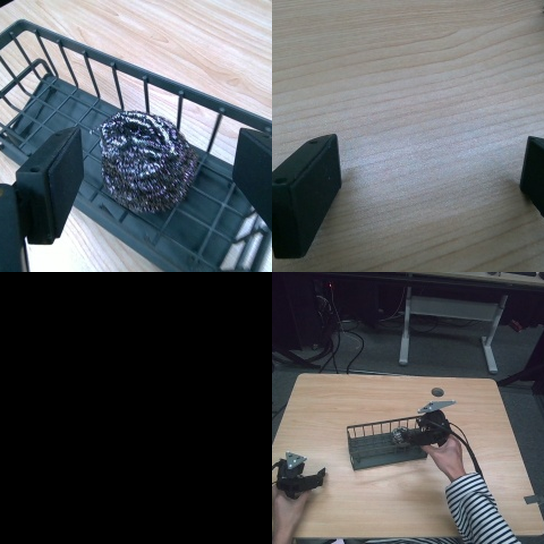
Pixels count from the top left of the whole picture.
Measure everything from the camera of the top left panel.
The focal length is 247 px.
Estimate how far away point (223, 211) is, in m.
0.181
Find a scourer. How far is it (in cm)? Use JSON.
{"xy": [149, 159], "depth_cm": 13.2}
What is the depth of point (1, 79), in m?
0.321
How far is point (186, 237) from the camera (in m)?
0.182
